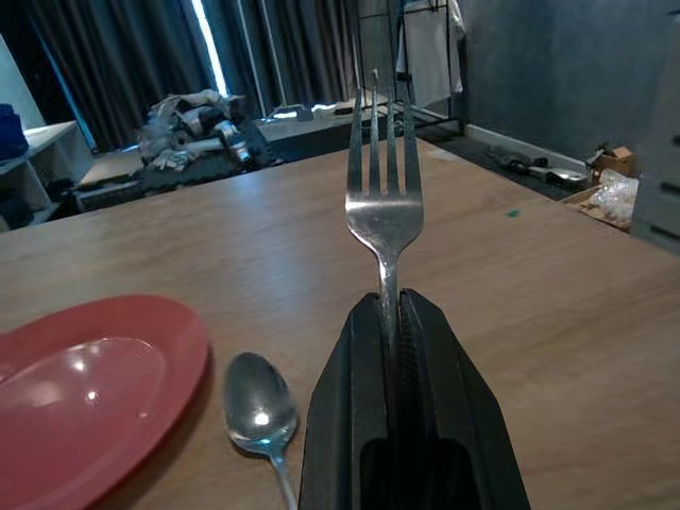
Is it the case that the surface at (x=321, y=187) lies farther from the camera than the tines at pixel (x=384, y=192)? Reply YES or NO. YES
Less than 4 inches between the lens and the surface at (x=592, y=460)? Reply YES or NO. NO
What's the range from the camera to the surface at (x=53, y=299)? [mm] 408
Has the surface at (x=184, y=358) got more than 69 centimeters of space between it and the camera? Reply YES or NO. NO
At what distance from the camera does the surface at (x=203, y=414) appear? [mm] 249
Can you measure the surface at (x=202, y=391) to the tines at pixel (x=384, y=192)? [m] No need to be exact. 0.20
